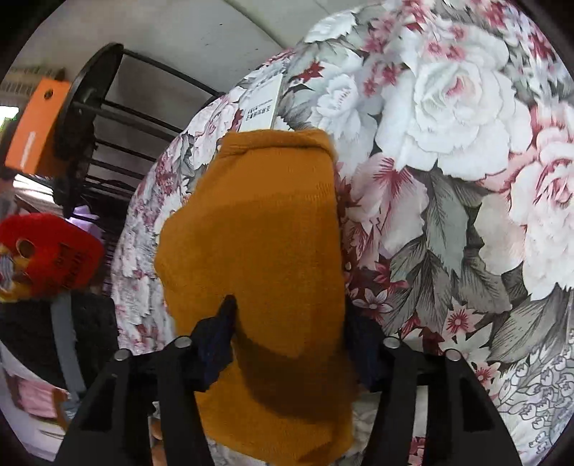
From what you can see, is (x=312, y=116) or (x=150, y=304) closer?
(x=312, y=116)

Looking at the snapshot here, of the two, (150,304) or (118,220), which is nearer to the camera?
(150,304)

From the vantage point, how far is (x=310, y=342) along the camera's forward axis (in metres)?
0.096

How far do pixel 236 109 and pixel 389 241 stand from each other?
0.637 ft

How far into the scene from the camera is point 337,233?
4.01 inches

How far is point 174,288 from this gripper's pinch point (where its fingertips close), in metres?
0.086

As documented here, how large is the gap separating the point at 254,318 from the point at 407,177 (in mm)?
106

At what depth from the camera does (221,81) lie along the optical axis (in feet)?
1.869

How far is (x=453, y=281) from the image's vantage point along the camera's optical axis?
0.076m

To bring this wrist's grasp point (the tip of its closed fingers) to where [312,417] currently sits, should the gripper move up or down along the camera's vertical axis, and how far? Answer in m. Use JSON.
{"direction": "down", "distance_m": 0.059}

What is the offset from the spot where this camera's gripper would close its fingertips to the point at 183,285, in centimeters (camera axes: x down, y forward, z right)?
(-0.6, 1.0, -7.4)

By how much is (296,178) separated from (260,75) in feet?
0.561

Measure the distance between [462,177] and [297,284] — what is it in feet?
0.311

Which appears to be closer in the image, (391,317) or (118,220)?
(391,317)

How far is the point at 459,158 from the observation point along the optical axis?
0.076 meters

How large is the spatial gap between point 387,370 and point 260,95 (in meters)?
0.216

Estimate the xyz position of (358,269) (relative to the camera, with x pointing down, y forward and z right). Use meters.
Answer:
(0.015, 0.111, 0.037)

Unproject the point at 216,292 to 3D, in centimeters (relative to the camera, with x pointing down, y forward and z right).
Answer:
(3.0, 12.3, -4.2)

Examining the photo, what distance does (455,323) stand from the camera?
72 mm

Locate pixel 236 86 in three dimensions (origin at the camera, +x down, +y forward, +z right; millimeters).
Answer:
(-186, 212, -61)

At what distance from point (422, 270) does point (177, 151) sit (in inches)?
12.50

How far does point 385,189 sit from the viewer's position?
0.321ft

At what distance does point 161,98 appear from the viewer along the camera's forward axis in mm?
593

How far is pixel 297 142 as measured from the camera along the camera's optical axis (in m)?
0.112

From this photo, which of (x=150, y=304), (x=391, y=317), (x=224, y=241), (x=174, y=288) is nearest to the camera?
(x=391, y=317)

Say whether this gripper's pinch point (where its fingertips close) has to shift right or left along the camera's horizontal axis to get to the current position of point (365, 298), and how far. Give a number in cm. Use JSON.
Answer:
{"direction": "right", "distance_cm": 4.0}

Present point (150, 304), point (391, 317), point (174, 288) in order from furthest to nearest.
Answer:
point (150, 304) → point (174, 288) → point (391, 317)
